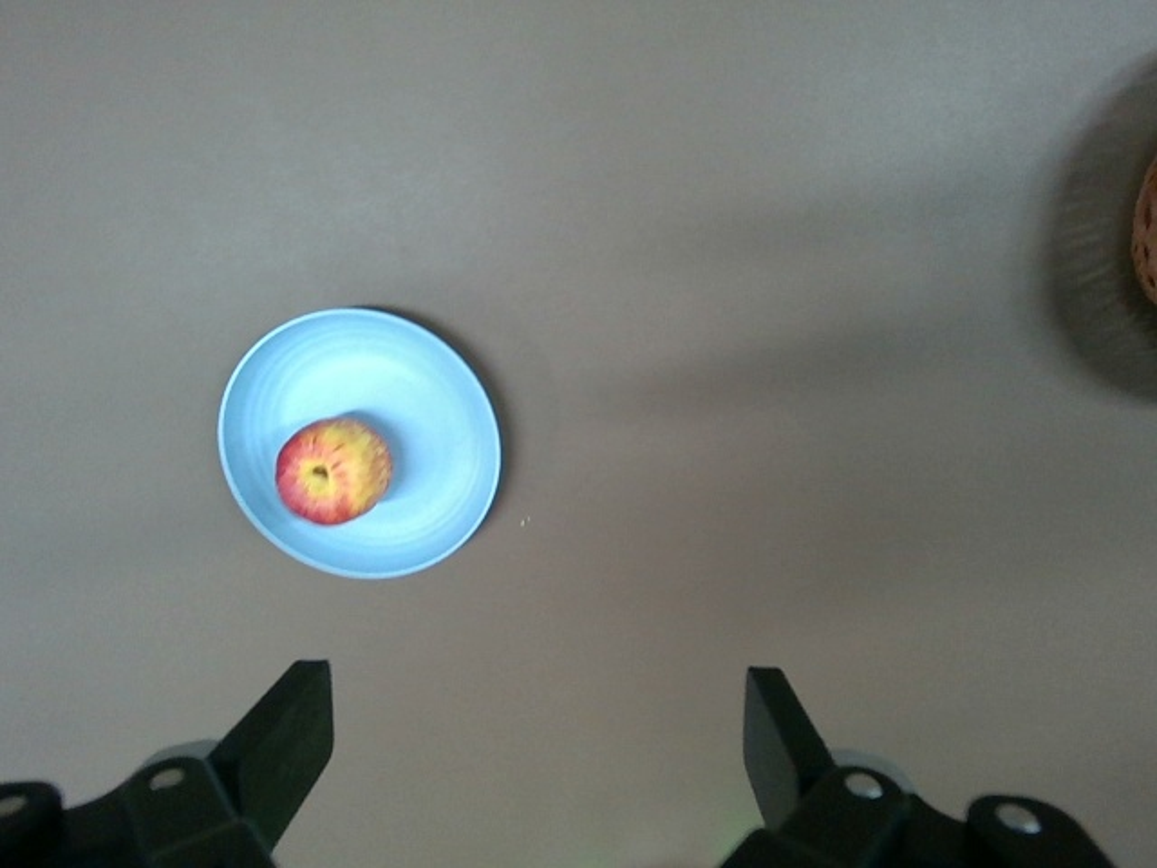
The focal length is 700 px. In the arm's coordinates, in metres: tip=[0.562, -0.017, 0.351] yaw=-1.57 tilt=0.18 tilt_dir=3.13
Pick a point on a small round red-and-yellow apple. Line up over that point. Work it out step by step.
Small round red-and-yellow apple: pixel (335, 465)
Where the gripper would land: (569, 399)
Gap right in the picture ≈ -0.152 m
Gap up in the picture ≈ -0.027 m
Picture right, in the arm's axes = (cos(yaw), sin(yaw)) = (cos(-1.57), sin(-1.57)) = (0.001, -1.000)
Picture up, in the arm's axes = (-sin(yaw), cos(yaw)) = (1.000, 0.001)
Move = gap right * picture right + gap up * picture up = -0.152 * (0.001, -1.000) + (-0.027) * (1.000, 0.001) = (-0.027, 0.152) m
Target = tip + move = (0.562, -0.017) + (-0.027, 0.152) = (0.535, 0.135) m
Length of the move = sqrt((-0.027)^2 + 0.152^2) = 0.154 m
Lined up before the move (within 0.02 m)? 0.154 >= 0.02, so no
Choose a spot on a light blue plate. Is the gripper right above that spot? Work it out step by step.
Light blue plate: pixel (371, 366)
Where the gripper would land: (569, 399)
Gap right in the picture ≈ -0.140 m
Gap up in the picture ≈ 0.029 m
Picture right, in the arm's axes = (cos(yaw), sin(yaw)) = (cos(-1.57), sin(-1.57)) = (0.001, -1.000)
Picture up, in the arm's axes = (-sin(yaw), cos(yaw)) = (1.000, 0.001)
Move = gap right * picture right + gap up * picture up = -0.140 * (0.001, -1.000) + 0.029 * (1.000, 0.001) = (0.029, 0.140) m
Target = tip + move = (0.562, -0.017) + (0.029, 0.140) = (0.591, 0.123) m
Length of the move = sqrt(0.029^2 + 0.140^2) = 0.143 m
Lined up (within 0.02 m)? 0.143 >= 0.02, so no
